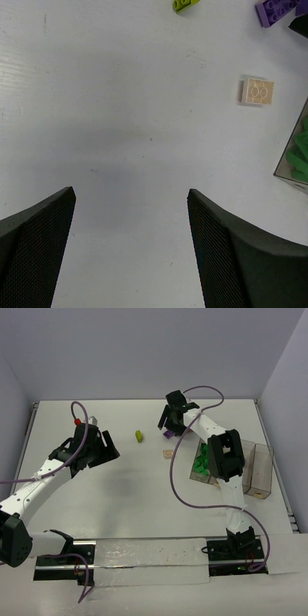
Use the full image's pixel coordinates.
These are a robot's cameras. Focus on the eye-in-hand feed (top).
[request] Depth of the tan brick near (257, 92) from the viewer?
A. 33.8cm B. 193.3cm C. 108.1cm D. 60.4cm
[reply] A
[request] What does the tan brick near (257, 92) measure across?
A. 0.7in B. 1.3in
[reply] B
